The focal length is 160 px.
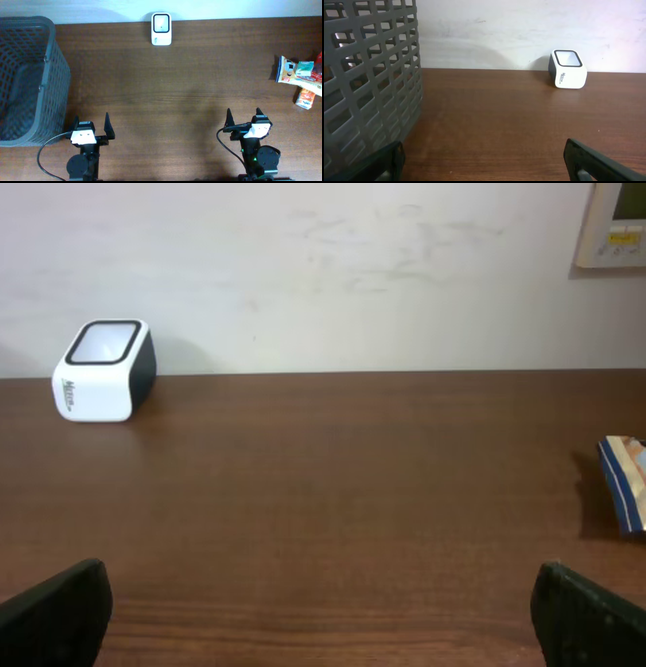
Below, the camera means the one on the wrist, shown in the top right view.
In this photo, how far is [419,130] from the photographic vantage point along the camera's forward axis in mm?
350

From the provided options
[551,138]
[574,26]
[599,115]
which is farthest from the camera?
[574,26]

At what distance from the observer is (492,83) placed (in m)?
0.537

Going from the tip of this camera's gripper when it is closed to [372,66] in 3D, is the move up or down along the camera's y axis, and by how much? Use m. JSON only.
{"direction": "up", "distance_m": 0.063}

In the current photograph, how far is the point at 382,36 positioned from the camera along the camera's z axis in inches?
8.10

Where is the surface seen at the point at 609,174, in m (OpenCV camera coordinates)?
(0.048, 0.032, 0.063)

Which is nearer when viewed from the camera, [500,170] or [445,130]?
[500,170]

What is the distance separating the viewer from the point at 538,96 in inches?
18.43

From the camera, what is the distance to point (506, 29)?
1.863ft

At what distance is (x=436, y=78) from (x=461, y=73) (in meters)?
0.091

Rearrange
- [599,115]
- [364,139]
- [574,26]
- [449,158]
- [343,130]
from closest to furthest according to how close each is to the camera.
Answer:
[343,130] → [364,139] → [449,158] → [599,115] → [574,26]

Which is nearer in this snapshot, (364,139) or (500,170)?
(364,139)

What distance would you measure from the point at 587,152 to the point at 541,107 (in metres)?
0.362

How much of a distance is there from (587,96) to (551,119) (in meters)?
0.171

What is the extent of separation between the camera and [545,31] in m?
0.563

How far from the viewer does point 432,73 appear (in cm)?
60.2

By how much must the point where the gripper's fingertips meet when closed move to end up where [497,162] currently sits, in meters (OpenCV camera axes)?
(0.022, 0.092, 0.188)

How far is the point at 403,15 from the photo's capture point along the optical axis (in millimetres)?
252

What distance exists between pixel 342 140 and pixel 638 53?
2.720 feet

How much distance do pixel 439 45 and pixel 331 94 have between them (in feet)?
1.610

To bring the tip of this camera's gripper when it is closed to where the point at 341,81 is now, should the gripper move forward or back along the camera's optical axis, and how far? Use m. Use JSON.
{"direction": "forward", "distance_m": 0.058}

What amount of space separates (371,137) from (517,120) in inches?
11.06

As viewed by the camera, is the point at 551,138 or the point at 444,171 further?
the point at 551,138

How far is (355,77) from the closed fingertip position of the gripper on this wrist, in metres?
0.161

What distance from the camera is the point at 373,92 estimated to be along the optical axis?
0.663 feet

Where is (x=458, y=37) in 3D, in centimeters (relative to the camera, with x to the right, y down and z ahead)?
(-9.9, -19.4, 59.0)

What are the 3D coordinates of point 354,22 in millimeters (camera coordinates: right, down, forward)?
(-130, -68, 160)
